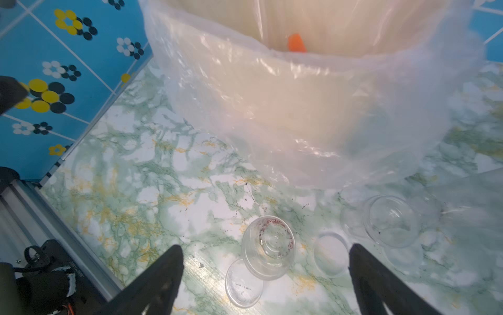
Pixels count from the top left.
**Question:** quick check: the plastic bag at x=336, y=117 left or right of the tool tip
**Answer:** The plastic bag at x=336, y=117? right.

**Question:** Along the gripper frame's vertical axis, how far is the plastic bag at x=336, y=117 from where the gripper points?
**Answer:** It's 6.1cm up in the gripper's frame.

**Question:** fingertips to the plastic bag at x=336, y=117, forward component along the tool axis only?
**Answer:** About 3.4cm along the axis.

